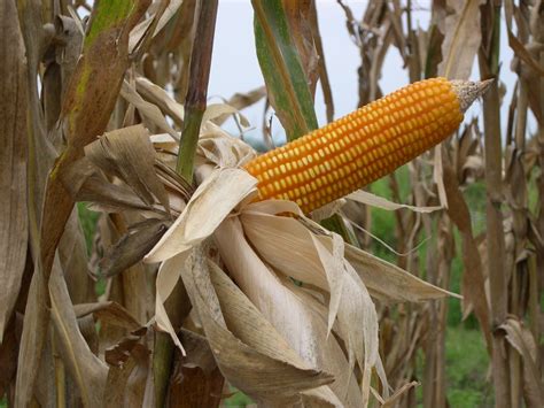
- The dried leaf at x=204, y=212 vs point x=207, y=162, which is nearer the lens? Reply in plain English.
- Of the dried leaf at x=204, y=212 and point x=207, y=162, the one in front from the camera's view is the dried leaf at x=204, y=212.
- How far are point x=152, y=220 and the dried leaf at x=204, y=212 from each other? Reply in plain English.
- Straight-line distance, point x=152, y=220 to the dried leaf at x=204, y=212: 7.2 centimetres.
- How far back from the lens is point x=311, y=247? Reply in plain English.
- The distance from the camera to point x=311, y=247 is 94.6 centimetres.
